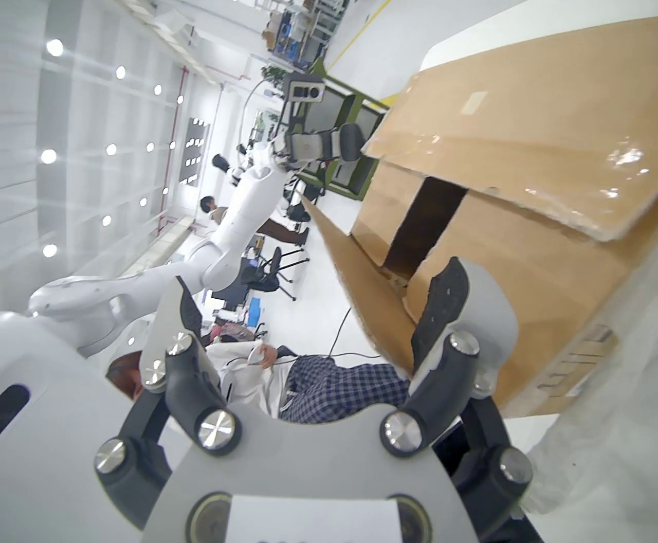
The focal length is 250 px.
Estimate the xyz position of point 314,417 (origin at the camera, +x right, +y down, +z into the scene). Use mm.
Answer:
(-17, 446, 699)

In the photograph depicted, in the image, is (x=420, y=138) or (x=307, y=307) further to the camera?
(x=307, y=307)

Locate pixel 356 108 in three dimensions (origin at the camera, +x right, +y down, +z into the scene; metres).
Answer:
(0.243, -1.046, 1.634)

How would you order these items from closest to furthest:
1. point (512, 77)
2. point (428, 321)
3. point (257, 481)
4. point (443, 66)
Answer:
1. point (257, 481)
2. point (428, 321)
3. point (512, 77)
4. point (443, 66)

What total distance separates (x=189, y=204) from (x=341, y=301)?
17.582 feet

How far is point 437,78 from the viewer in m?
0.254

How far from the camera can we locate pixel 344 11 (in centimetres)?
394.3

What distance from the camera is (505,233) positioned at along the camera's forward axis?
155 millimetres

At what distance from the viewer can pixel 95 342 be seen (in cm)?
40.4

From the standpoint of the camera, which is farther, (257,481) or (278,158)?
(278,158)

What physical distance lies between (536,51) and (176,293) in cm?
27.6

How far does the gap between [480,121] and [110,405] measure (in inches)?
19.51

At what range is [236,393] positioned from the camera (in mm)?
986

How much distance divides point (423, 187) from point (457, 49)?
0.449 metres

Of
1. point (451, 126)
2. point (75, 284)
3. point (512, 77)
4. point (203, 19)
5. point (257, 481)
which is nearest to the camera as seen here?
point (257, 481)

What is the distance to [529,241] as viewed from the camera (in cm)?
14.0

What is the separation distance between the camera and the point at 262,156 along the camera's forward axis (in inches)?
19.51

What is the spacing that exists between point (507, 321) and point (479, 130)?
171mm

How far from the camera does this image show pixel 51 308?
351 millimetres

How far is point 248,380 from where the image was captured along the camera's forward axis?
39.79 inches

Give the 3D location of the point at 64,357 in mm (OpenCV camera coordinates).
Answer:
(-318, 117, 285)

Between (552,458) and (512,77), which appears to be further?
(552,458)

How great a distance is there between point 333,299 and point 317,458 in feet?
7.362
